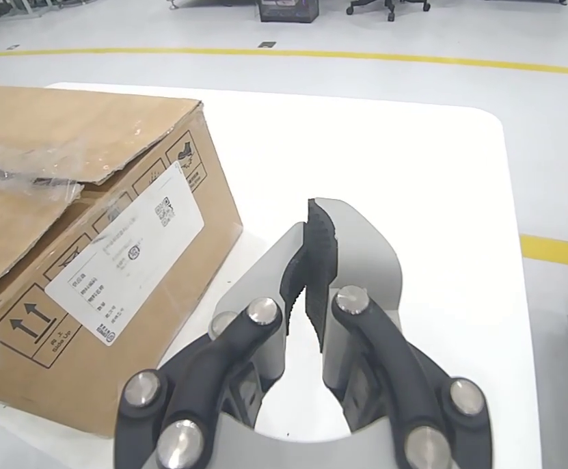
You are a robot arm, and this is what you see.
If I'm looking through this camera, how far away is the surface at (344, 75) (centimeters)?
189.0 cm, roughly.
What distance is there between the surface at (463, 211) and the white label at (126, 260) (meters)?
~0.347 m
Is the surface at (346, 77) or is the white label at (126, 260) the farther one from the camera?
The surface at (346, 77).
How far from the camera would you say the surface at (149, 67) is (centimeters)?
Close to 233.1 cm.
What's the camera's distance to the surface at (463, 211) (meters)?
Roughly 0.366 m.
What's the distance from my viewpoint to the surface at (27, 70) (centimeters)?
Maybe 264.8 cm.
